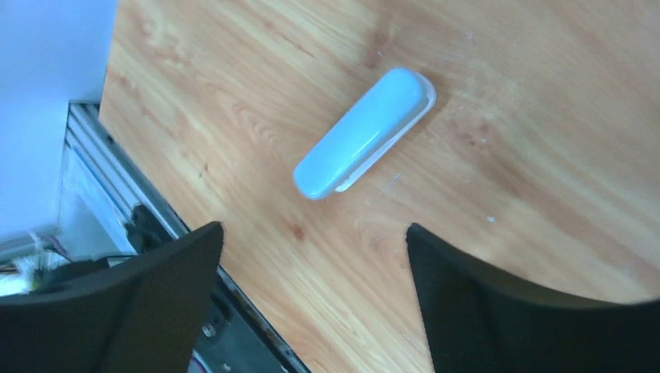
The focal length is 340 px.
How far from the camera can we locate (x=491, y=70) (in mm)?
199

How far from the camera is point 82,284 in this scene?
0.261ft

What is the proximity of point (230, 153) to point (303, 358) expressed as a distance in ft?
0.721

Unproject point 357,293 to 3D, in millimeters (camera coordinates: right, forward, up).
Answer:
(26, 284, -92)

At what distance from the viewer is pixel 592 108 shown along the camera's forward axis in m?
0.177

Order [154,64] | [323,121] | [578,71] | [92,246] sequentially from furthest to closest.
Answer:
1. [92,246]
2. [154,64]
3. [323,121]
4. [578,71]

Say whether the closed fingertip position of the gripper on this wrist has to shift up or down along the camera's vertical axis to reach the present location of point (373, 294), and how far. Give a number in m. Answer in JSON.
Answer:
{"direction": "down", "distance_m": 0.071}

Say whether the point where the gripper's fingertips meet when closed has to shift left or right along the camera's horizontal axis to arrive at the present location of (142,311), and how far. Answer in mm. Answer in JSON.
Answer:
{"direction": "left", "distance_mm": 41}

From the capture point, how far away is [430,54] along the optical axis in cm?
21.6

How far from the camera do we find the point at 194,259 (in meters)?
0.117

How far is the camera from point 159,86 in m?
0.376

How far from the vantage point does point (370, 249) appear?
269mm

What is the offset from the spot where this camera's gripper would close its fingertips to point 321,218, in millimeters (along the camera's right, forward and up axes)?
(1, 140, -10)

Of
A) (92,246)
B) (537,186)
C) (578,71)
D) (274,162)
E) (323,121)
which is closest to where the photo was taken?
(578,71)

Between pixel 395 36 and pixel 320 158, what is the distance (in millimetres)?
98

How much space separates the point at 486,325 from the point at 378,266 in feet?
0.643

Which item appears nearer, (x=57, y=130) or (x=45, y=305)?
(x=45, y=305)

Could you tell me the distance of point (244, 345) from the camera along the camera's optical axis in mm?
383

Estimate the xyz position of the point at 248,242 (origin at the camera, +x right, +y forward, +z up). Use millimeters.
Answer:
(-81, 346, -59)

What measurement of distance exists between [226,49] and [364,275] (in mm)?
239

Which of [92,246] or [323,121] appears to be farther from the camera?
[92,246]

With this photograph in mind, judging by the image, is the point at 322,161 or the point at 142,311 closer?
the point at 142,311

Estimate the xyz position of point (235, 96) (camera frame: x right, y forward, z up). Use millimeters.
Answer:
(-87, 316, 83)

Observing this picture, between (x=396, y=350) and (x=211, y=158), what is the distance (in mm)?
255

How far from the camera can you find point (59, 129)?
516 mm

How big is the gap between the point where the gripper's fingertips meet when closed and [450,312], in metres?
0.070

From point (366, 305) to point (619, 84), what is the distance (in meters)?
0.222
